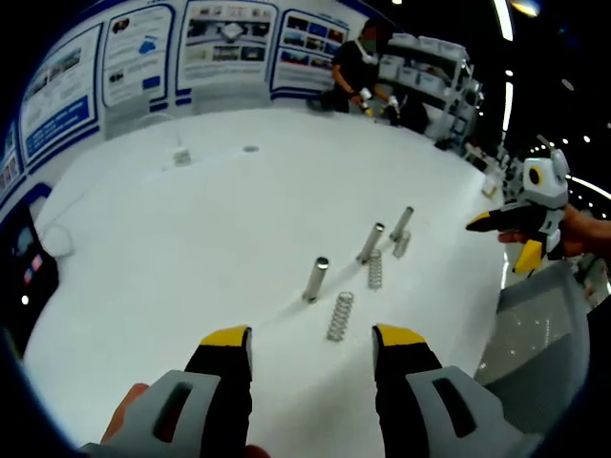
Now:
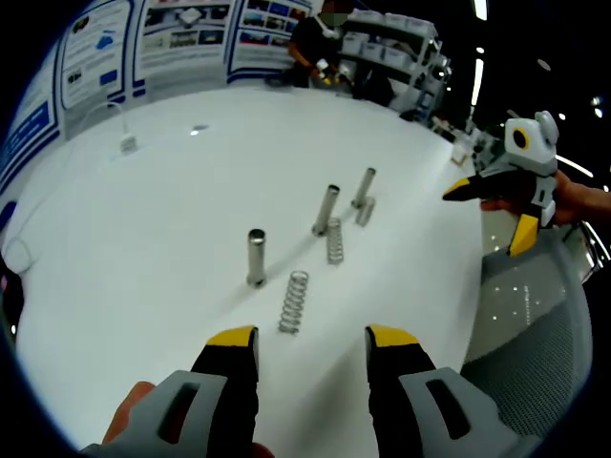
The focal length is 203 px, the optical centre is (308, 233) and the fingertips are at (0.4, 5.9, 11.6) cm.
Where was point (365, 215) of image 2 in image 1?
[401, 247]
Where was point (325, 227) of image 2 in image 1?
[368, 257]
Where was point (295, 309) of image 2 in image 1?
[341, 322]
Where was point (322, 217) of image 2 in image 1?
[366, 248]
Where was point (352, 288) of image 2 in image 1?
[387, 309]
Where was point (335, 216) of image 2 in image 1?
[377, 247]
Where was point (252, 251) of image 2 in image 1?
[315, 274]
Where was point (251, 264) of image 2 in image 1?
[310, 284]
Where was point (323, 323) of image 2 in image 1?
[361, 335]
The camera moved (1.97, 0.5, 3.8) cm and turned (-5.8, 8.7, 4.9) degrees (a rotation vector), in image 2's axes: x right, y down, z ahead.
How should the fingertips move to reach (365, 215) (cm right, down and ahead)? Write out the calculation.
In image 1: (401, 247)
Lens distortion: small
Corrected for the turn = (401, 247) rotated by (5.8, -8.7, -4.9) degrees = (366, 220)
Disparity in y = 220 − 215 = 5 px, too small to triangulate
Estimated depth ≈ 24.5 cm
Right of the camera ≈ 7.0 cm
Down from the camera ≈ -2.3 cm
From the fingertips = (right, down, depth) − fingertips = (7.0, -2.3, 24.5) − (0.4, 5.9, 11.6) = (6.6, -8.2, 12.9) cm
Would closing now pinch that exact spot? no
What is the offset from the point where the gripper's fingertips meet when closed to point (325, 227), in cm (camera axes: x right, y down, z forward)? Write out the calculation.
In image 1: (368, 257)
Lens distortion: too large to triangulate
Estimated depth ≈ 21.1 cm
Right of the camera = (x − centre x) × depth ÷ focal length = (325 − 308) × 21.1 ÷ 203 = 1.8 cm
Down from the camera = (y − centre y) × depth ÷ focal length = (227 − 233) × 21.1 ÷ 203 = -0.6 cm
From the fingertips = (right, down, depth) − fingertips = (1.8, -0.6, 21.1) − (0.4, 5.9, 11.6) = (1.4, -6.5, 9.5) cm
Would closing now pinch that exact spot? no
